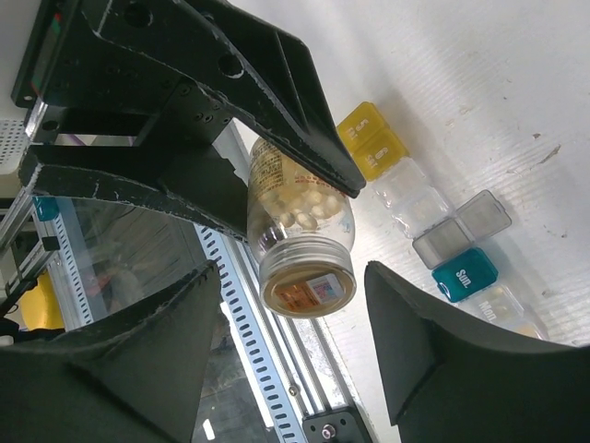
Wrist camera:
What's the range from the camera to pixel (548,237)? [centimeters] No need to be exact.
25

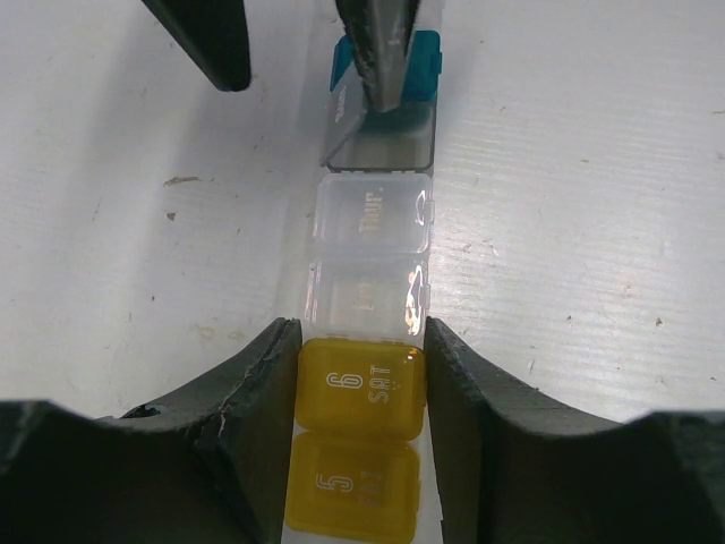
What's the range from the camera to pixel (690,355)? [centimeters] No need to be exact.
15

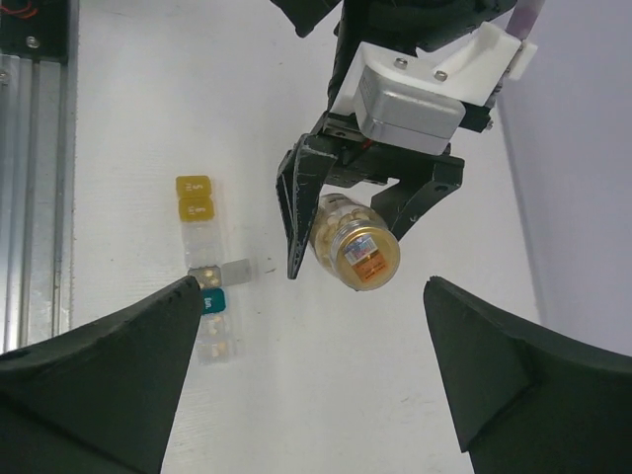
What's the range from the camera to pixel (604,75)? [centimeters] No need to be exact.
60

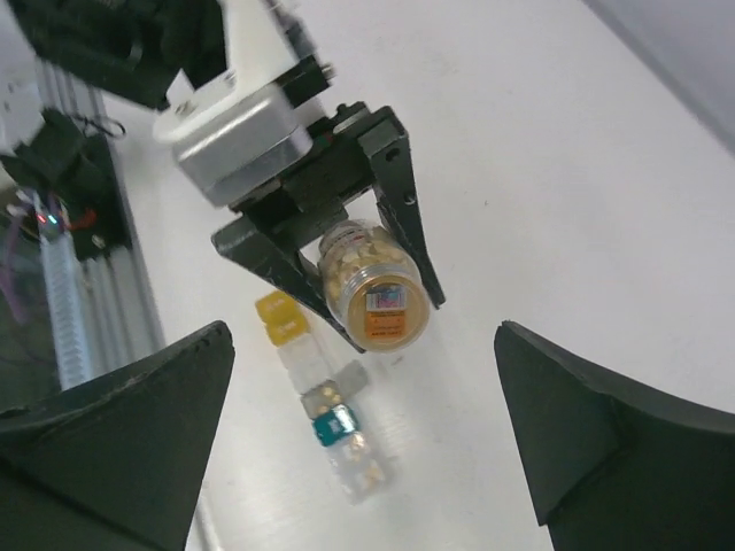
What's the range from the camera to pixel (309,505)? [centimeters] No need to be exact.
43

